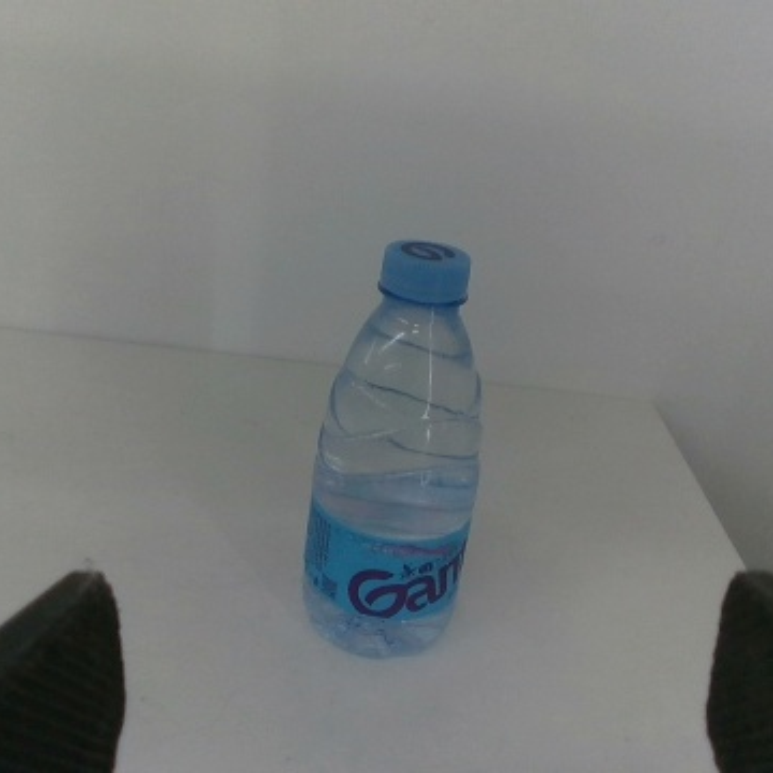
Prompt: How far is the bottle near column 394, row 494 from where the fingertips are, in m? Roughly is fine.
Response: 0.24m

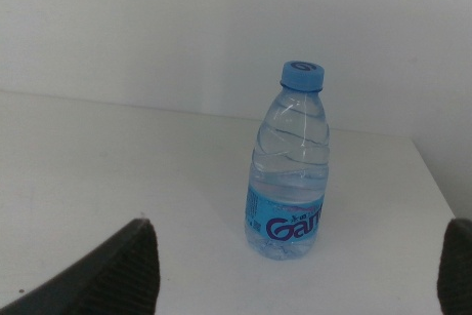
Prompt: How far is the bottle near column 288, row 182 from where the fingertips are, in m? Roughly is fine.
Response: 0.24m

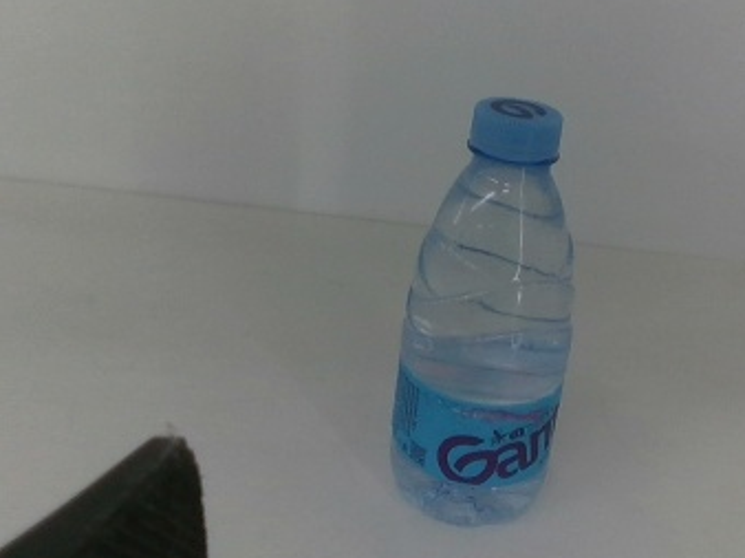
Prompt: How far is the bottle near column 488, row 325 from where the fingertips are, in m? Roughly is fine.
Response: 0.24m

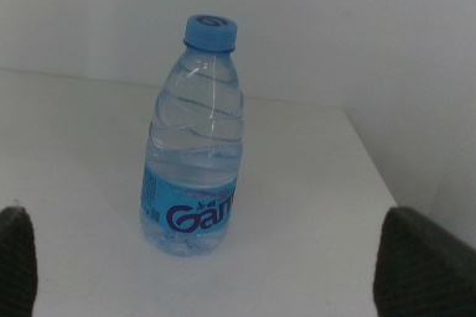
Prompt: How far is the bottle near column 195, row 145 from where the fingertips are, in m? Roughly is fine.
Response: 0.23m

